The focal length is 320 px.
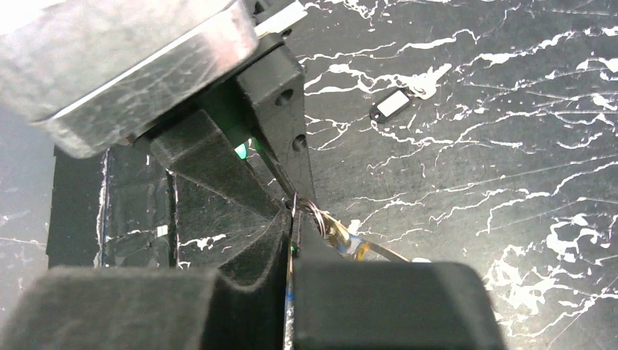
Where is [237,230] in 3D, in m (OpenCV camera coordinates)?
(-0.065, 0.047, 0.284)

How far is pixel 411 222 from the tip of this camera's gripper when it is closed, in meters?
0.156

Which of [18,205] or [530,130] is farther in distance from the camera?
[18,205]

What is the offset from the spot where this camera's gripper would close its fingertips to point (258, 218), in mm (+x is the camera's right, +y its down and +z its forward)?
(-39, 19, 138)

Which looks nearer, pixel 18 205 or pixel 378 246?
pixel 378 246

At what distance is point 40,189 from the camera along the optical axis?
0.321m

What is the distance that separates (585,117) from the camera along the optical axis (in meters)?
0.290

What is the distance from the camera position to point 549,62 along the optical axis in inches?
12.42

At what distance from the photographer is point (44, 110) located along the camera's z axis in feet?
0.153

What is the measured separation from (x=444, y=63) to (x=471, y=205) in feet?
0.505

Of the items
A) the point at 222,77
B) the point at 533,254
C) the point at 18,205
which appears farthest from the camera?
the point at 18,205

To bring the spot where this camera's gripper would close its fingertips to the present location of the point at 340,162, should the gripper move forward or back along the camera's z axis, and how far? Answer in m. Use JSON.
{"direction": "forward", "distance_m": 0.149}

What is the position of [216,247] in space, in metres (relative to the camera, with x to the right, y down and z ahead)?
(-0.083, 0.062, 0.280)

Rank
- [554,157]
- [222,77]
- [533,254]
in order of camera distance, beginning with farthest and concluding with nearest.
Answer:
[554,157] > [533,254] > [222,77]

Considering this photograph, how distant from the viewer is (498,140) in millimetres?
291

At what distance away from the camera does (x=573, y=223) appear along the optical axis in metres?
0.258

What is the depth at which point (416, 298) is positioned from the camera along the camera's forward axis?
0.104 ft

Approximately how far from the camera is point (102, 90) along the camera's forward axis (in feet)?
0.169

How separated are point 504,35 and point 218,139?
0.359 metres

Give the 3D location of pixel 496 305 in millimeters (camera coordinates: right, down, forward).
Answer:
(145, 98, 242)

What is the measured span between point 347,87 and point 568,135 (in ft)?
0.689

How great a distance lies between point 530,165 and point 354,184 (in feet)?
0.515

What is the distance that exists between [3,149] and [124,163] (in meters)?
0.150

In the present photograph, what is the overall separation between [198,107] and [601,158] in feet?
1.116

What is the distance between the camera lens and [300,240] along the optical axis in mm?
102

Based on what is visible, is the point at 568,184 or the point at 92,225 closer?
the point at 568,184

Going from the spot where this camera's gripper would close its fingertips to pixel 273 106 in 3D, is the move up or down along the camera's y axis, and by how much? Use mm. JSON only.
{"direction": "up", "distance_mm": 43}
